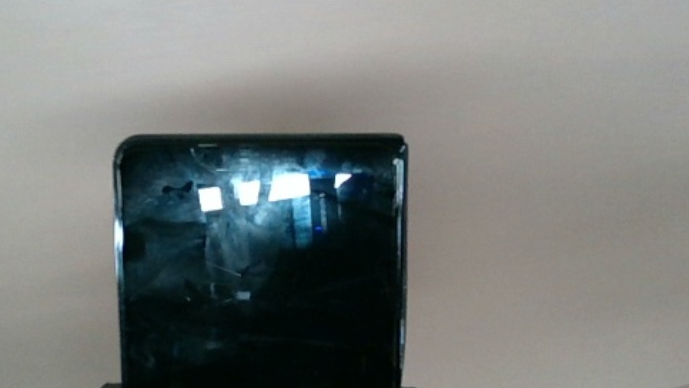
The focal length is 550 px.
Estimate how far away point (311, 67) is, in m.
0.29
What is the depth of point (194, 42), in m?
0.28
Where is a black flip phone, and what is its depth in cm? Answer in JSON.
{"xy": [260, 243], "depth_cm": 13.4}
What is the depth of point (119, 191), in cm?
13.4
